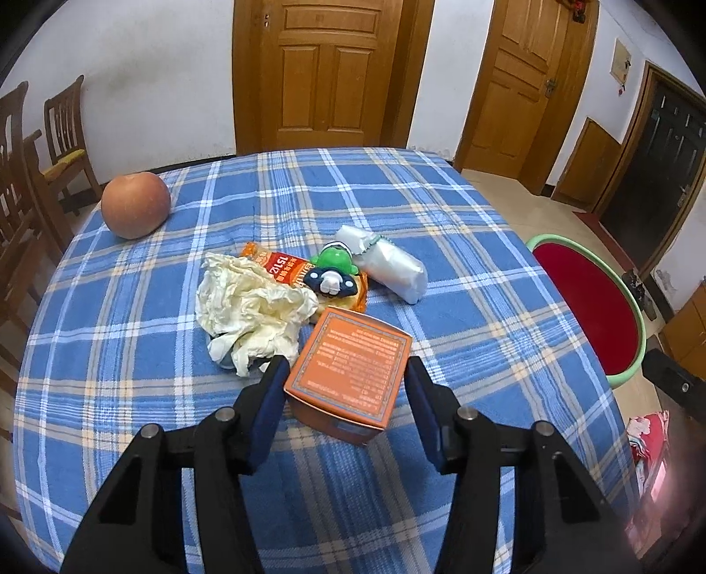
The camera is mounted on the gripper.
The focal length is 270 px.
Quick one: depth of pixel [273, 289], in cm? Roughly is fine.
around 13 cm
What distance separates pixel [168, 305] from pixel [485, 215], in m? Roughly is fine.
around 0.33 m
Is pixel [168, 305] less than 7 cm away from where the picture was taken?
no
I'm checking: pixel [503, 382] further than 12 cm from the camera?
yes
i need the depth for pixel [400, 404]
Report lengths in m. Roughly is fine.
around 0.14 m
